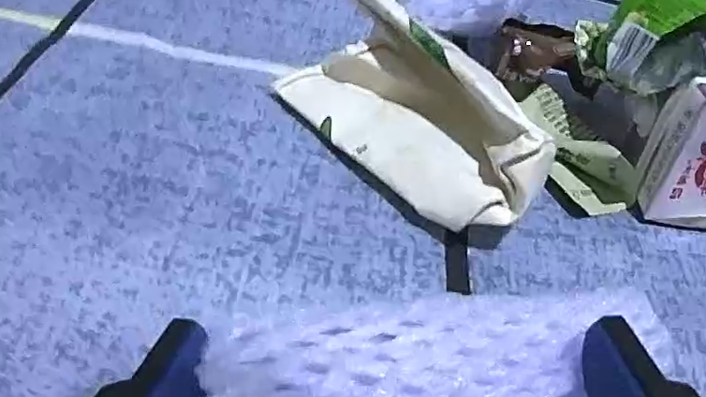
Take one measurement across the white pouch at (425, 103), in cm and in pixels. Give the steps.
Physical size ≈ 4.3 cm
Opposite edges: (371, 173), (465, 54)
Size in pixels = √((465 - 371)² + (173 - 54)²) = 152 px
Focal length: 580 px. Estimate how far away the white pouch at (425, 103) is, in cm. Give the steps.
Depth = focal length · physical size / size in pixels = 580 · 4.3 / 152 = 16.4 cm
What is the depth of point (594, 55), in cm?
18.7
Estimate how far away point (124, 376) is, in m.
0.109
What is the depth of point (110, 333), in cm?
11.6
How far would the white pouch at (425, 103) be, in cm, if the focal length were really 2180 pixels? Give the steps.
Depth = focal length · physical size / size in pixels = 2180 · 4.3 / 152 = 61.7 cm
